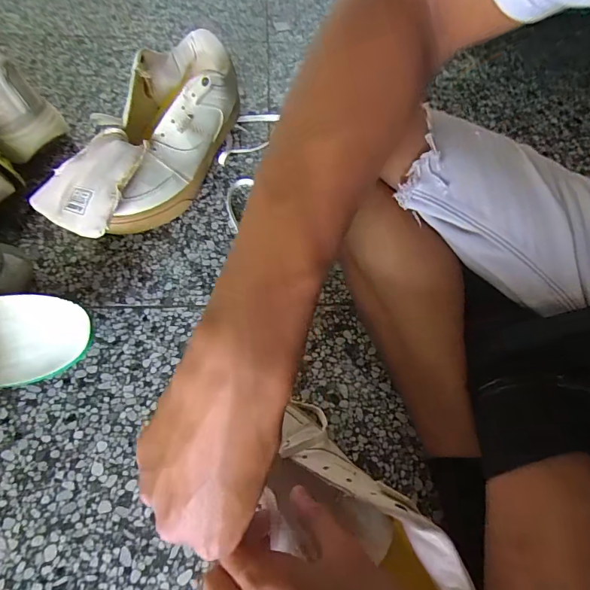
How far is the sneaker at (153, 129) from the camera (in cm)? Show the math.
Edge pixels: (219, 39), (75, 234)
True span parallel to the image plane: about 29.2 cm
Apparent span = sqrt((219 - 75)^2 + (234 - 39)^2) = 242 px
Focal length: about 420 px
Distance = focal length * true span / apparent span = 420 * 29.2 / 242 = 50.7 cm
